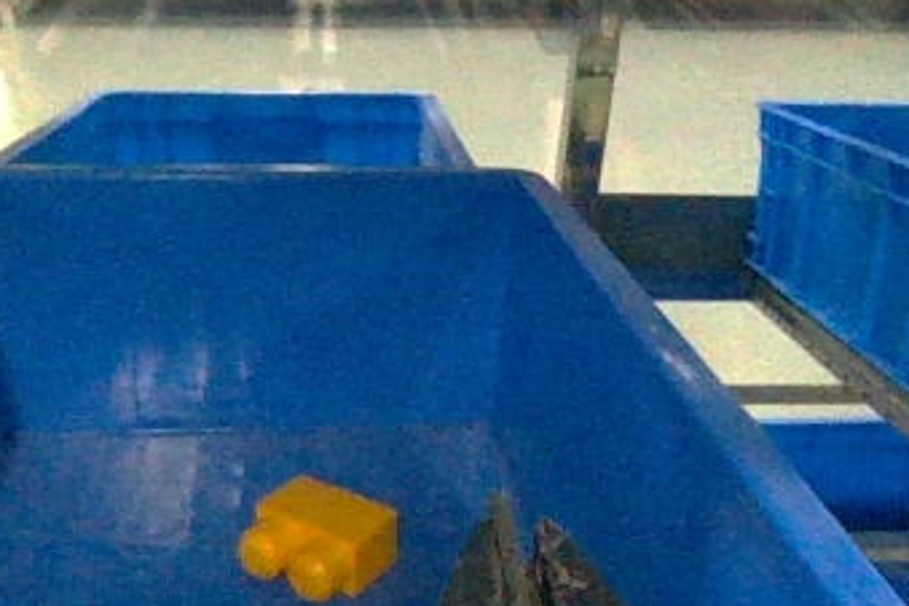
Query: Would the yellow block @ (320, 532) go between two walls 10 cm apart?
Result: Yes
